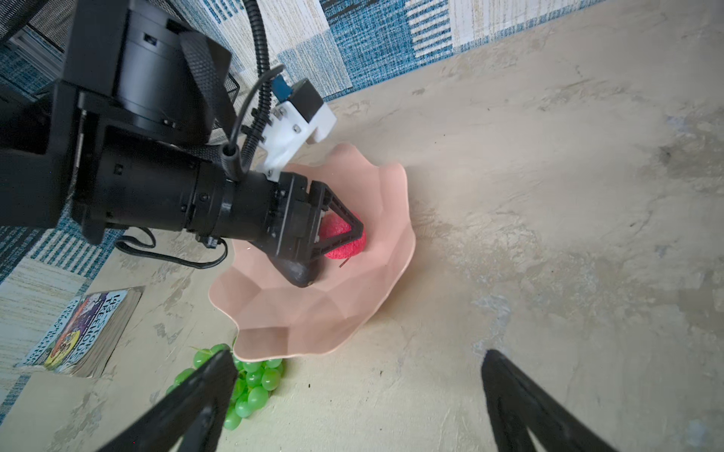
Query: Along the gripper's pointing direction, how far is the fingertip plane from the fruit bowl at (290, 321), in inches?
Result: 5.7 inches
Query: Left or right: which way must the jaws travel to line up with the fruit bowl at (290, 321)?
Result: left
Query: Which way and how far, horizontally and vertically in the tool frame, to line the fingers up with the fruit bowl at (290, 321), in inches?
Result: left by 2.8 inches and down by 5.1 inches
